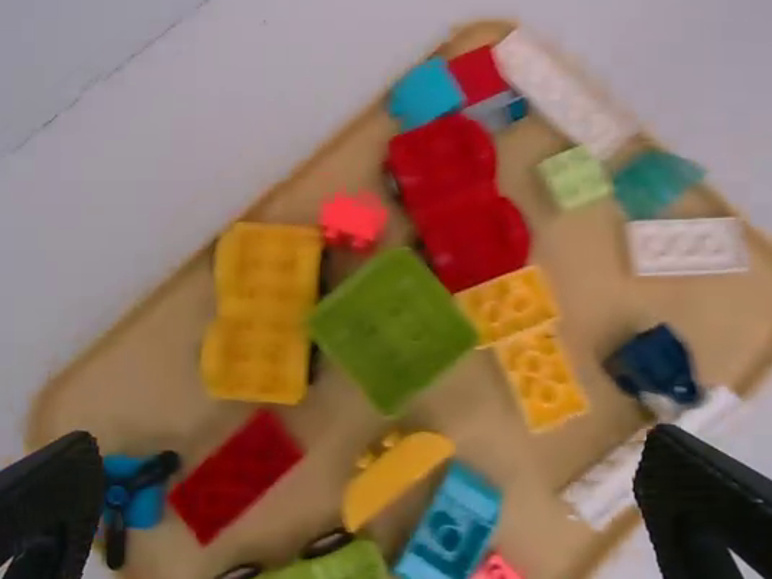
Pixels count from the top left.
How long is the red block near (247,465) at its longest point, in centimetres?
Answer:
~6.5 cm.
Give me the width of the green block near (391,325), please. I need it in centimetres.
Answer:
~6.3 cm.
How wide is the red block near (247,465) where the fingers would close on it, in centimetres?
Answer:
~3.1 cm.
